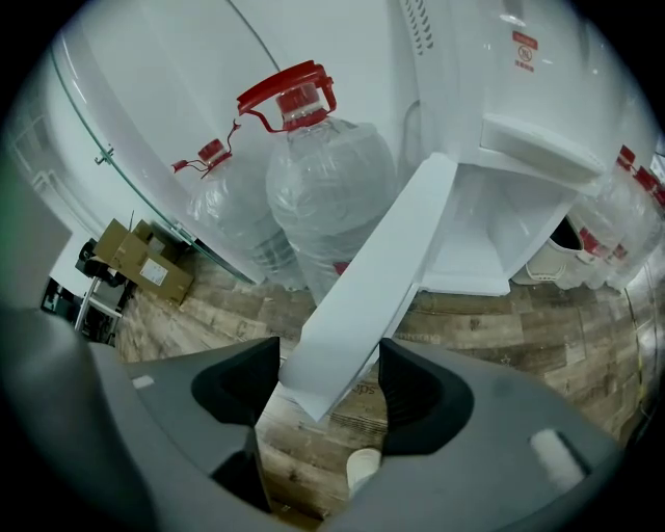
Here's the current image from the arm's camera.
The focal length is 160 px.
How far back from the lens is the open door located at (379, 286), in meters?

0.096

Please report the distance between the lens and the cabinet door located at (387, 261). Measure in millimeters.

101

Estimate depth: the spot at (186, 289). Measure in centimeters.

87.4

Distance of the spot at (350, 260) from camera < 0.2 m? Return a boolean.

false

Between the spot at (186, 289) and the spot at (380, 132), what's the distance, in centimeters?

138.6

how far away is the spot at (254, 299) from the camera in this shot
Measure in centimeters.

64.8

